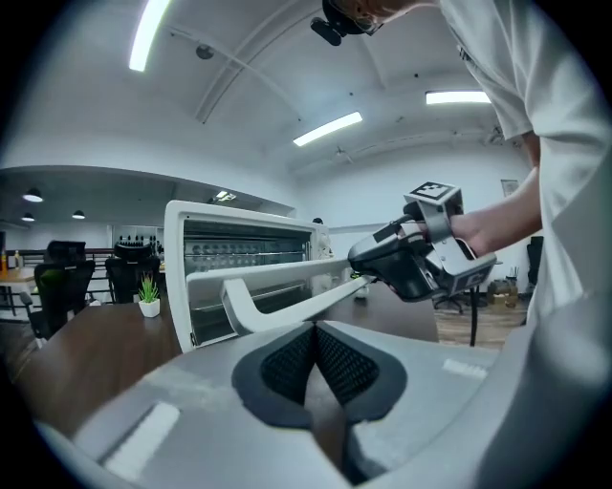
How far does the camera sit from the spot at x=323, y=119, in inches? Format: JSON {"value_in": 84.8}
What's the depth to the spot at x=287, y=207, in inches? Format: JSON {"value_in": 150.3}
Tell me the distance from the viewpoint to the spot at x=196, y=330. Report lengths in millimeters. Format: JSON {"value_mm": 192}
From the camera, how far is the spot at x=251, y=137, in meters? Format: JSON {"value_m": 2.572}
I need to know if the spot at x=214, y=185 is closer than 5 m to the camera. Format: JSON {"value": true}
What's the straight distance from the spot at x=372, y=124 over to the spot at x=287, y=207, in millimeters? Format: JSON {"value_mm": 2751}
